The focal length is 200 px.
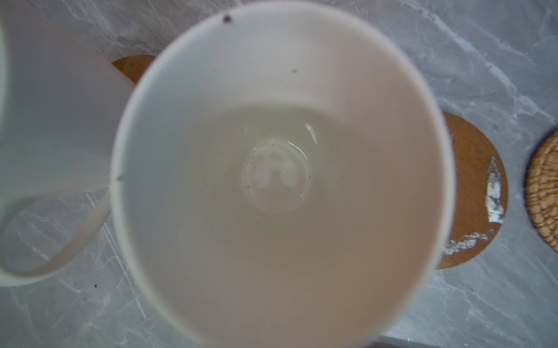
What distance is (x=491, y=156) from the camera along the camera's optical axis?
0.140 metres

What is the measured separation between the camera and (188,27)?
17.6 centimetres

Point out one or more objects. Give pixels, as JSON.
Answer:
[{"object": "mug", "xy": [272, 180]}]

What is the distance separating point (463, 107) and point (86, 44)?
33.6cm

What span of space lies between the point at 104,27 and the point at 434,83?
296 millimetres

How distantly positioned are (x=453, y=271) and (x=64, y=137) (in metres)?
0.249

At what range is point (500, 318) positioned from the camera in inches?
5.79

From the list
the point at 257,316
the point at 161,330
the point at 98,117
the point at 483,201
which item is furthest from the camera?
the point at 161,330

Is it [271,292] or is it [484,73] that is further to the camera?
[484,73]

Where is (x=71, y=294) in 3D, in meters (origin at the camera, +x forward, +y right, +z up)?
(0.181, -0.186, -0.107)

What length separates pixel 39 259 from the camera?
0.605 feet

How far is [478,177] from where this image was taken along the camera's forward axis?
14.0cm

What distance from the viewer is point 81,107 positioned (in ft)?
0.267

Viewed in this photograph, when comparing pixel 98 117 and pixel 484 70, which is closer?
pixel 98 117

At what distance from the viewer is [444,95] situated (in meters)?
0.155

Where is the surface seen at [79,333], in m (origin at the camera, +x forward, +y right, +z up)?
(0.179, -0.176, -0.140)

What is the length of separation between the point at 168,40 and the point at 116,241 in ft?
0.582

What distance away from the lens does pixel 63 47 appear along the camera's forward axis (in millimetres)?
79
